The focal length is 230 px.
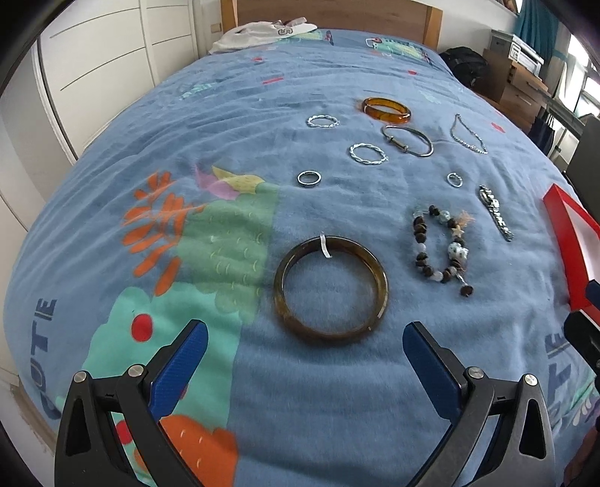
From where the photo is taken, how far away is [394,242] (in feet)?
0.544

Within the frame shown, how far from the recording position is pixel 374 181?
0.652ft

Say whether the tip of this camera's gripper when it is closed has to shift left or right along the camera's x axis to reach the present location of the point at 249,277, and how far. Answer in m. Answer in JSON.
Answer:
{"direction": "left", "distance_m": 0.036}

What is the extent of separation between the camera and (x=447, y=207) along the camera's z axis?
18.4 cm

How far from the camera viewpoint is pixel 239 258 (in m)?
0.158

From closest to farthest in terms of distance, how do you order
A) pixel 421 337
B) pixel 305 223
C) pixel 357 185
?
pixel 421 337, pixel 305 223, pixel 357 185

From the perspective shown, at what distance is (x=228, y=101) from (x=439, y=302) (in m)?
0.398

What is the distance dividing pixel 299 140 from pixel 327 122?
0.195 ft

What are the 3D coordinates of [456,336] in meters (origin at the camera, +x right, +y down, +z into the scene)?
(0.103, 0.055, 0.125)

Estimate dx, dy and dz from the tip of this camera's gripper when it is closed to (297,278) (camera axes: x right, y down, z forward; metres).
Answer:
(-0.004, -0.019, 0.021)

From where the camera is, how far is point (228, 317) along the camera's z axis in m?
0.138

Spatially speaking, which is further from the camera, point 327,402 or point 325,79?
point 325,79

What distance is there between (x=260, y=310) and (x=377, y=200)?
0.130 meters

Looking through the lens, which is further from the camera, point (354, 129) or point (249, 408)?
point (354, 129)

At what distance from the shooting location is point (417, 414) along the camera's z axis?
0.330 ft

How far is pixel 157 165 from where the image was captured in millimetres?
220

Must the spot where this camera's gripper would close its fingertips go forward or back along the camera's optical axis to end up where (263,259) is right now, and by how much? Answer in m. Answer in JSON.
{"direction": "forward", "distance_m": 0.028}

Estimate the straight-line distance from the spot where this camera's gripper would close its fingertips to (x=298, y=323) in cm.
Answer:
0.7

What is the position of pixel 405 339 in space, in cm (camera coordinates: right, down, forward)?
(5.1, 4.2, 10.3)

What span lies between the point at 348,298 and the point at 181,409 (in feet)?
0.434

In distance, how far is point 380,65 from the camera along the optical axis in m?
0.548

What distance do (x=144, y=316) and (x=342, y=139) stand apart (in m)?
0.258

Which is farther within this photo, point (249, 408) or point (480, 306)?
point (480, 306)

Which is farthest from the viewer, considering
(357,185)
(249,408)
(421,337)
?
(357,185)

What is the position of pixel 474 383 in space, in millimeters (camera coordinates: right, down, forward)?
(59, 44, 54)

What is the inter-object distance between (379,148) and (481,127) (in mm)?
339

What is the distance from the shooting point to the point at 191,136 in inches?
9.58
